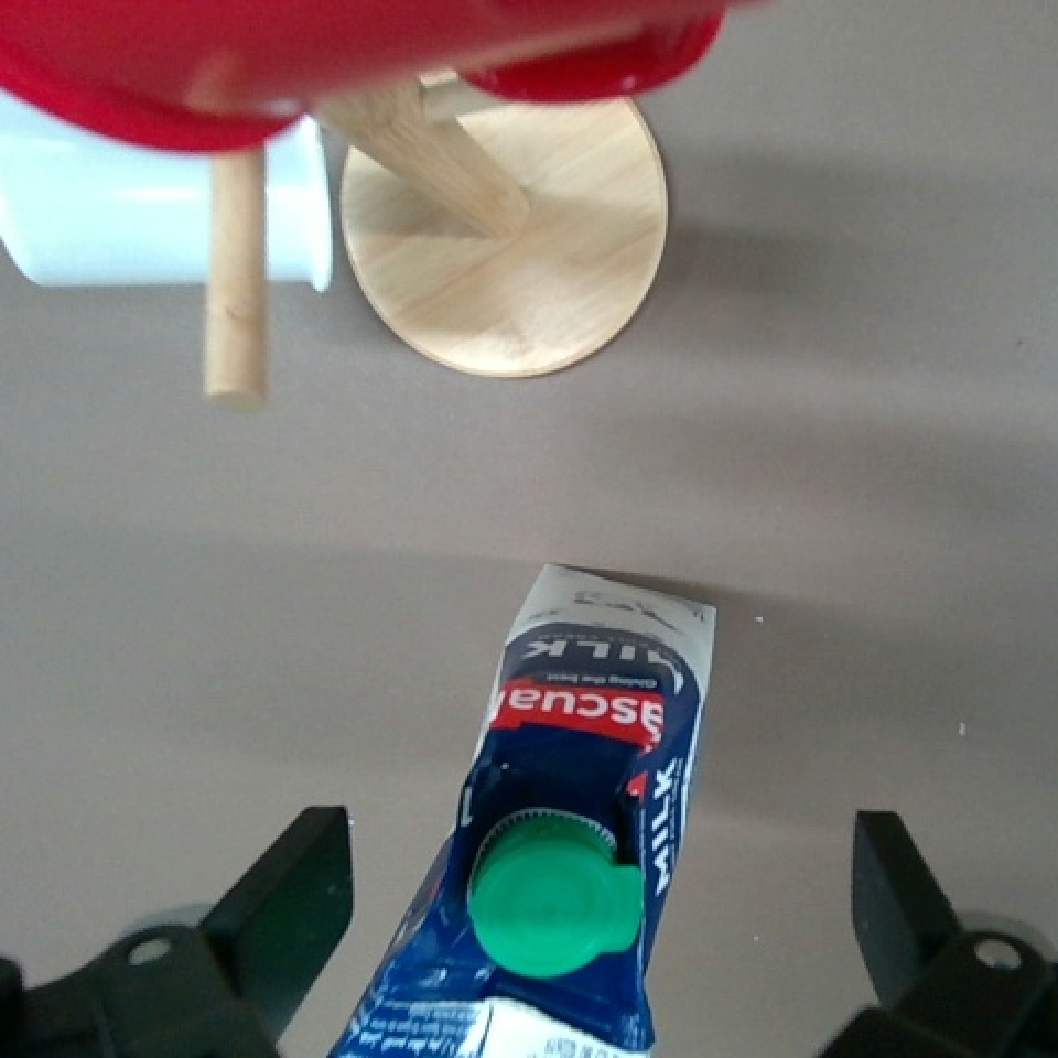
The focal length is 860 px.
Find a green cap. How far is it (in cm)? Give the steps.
Location: (552, 904)
Edges: (470, 895), (642, 895)
Apparent span = 642 - 470 = 172 px
Real span ≈ 3.4 cm
Distance = focal length · real span / apparent span = 860 · 3.4 / 172 = 17.0 cm
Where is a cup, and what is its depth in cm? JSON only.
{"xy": [91, 210], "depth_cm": 17.9}
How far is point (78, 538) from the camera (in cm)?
36.5
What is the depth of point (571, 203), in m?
0.322
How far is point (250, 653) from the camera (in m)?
0.372
